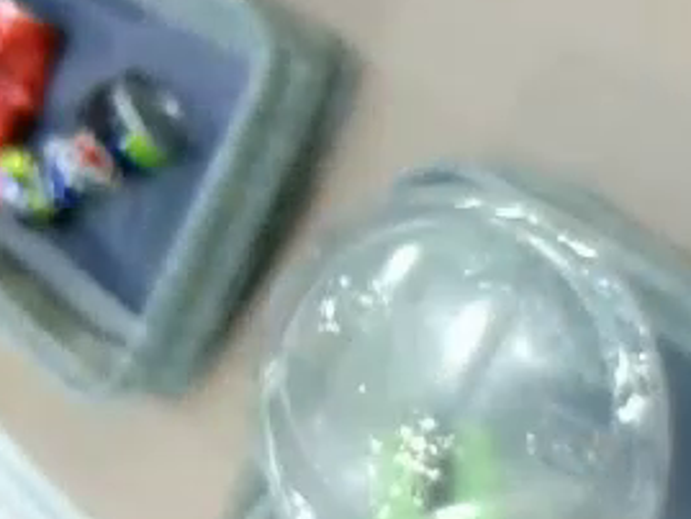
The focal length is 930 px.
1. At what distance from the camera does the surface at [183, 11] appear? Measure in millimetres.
That's 517 mm.
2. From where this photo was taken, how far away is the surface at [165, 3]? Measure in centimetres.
Depth: 52.3 cm.
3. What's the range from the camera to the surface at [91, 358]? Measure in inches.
It's roughly 19.5 in from the lens.
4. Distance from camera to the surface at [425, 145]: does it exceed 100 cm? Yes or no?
no
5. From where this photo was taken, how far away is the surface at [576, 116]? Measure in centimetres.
I'd estimate 43.2 cm.
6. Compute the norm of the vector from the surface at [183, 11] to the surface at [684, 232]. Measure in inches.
Close to 11.7 in.
